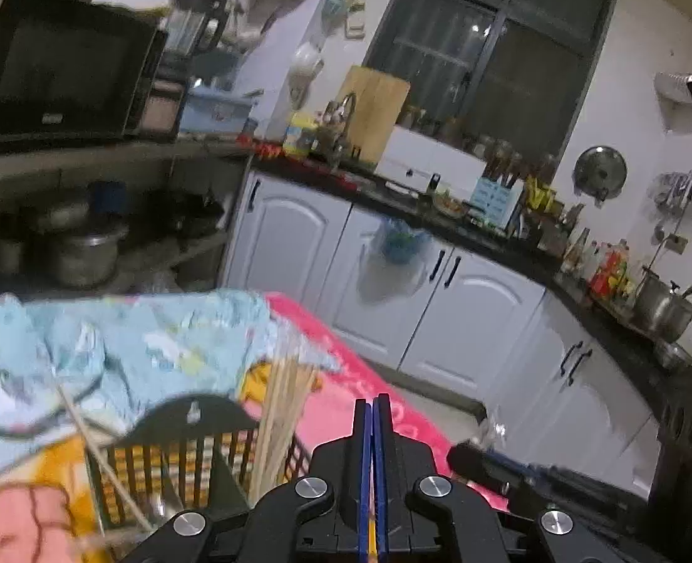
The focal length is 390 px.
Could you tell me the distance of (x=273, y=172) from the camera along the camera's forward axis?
1.433m

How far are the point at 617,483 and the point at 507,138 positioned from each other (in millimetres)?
1717

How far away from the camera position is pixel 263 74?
1574 millimetres

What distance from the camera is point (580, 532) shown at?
0.052 m

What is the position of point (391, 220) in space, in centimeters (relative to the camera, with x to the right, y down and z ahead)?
(16.1, -22.0, 138.3)

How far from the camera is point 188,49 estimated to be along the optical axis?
824 millimetres

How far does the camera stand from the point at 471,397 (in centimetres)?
158.1

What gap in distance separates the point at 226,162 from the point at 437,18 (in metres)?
1.439

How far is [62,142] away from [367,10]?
1.722 meters

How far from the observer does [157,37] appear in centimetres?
65.0

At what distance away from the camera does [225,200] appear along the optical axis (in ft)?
4.873

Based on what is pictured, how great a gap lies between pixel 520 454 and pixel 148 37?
1.553m

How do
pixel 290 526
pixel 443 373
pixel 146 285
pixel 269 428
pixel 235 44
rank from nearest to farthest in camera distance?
pixel 290 526 < pixel 269 428 < pixel 146 285 < pixel 235 44 < pixel 443 373

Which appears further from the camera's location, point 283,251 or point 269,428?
point 283,251

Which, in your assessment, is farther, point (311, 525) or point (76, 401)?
point (76, 401)

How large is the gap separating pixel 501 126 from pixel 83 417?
208.1 centimetres

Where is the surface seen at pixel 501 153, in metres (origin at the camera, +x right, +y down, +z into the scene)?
(0.780, -0.672, 1.795)

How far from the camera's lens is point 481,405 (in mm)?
1584

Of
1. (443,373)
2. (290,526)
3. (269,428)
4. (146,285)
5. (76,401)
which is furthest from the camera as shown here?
(443,373)

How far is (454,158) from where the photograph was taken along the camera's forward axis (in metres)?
1.823

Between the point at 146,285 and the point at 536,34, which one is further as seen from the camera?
the point at 536,34

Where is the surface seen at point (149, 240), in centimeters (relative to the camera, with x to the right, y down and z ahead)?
(-65.5, -14.9, 117.1)

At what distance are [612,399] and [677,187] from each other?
1.351 metres
